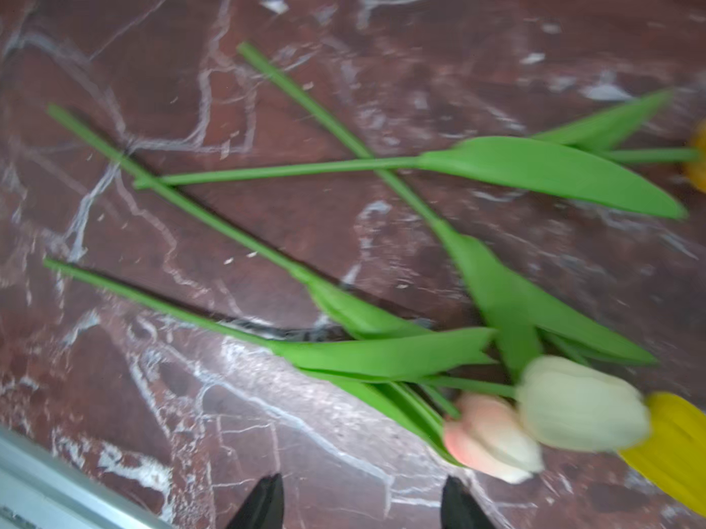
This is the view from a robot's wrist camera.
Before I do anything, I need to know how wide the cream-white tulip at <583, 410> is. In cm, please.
3.3 cm.

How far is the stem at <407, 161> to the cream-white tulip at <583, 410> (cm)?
13.7 cm.

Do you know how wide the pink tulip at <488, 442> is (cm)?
4.2 cm.

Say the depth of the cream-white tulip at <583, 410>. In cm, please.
13.9 cm.

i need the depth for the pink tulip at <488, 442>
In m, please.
0.153 m.

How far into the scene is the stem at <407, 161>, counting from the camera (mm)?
184 mm.

